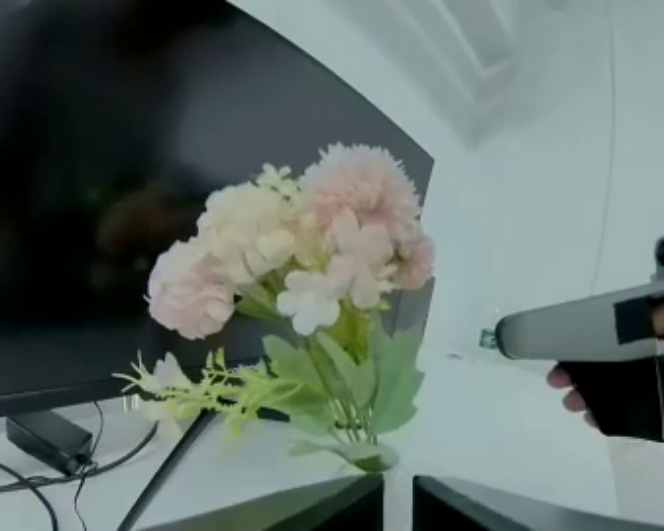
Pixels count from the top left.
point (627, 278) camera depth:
696 millimetres
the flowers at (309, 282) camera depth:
120 millimetres
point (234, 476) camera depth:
270 millimetres
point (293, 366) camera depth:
141 millimetres
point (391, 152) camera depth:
434 millimetres
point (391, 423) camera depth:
141 millimetres
